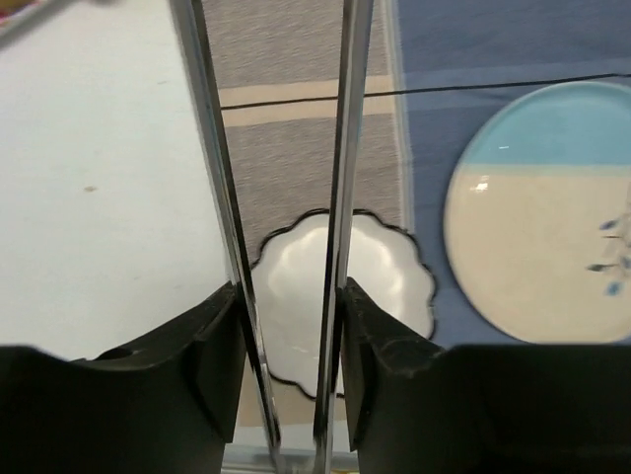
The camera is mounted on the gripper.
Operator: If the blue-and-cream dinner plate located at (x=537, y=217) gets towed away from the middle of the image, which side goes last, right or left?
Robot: left
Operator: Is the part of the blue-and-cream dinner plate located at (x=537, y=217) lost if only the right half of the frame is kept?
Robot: no
